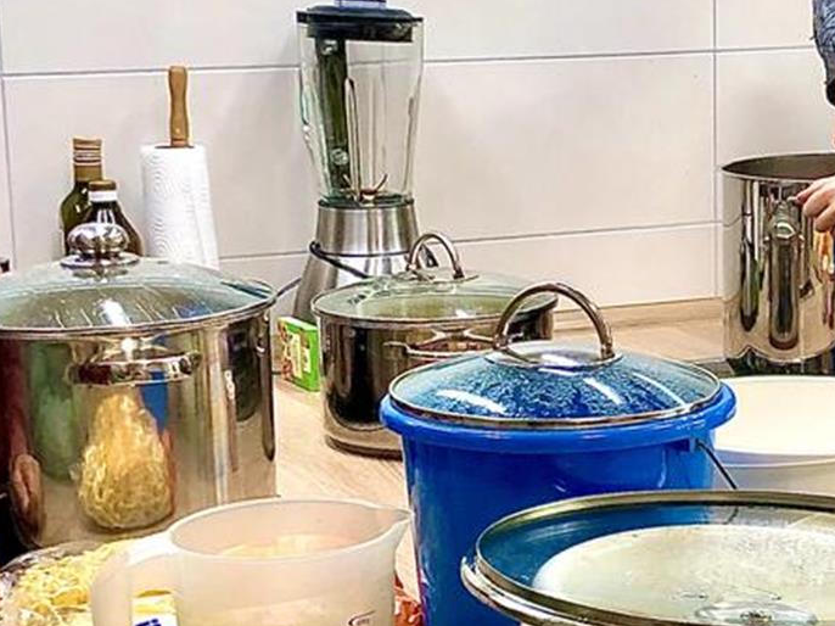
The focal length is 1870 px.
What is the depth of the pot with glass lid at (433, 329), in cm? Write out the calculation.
Opposite edges: (326, 436), (524, 282)
True span ≈ 19.2 cm
Span in pixels = √((524 - 326)² + (436 - 282)²) = 251 px
Distance = focal length × true span / span in pixels = 1870 × 19.2 / 251 = 143.0 cm
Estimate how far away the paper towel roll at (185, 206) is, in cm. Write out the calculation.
Opposite edges: (173, 145), (185, 264)
True span ≈ 12.3 cm
Span in pixels = √((185 - 173)² + (264 - 145)²) = 120 px
Distance = focal length × true span / span in pixels = 1870 × 12.3 / 120 = 191.7 cm
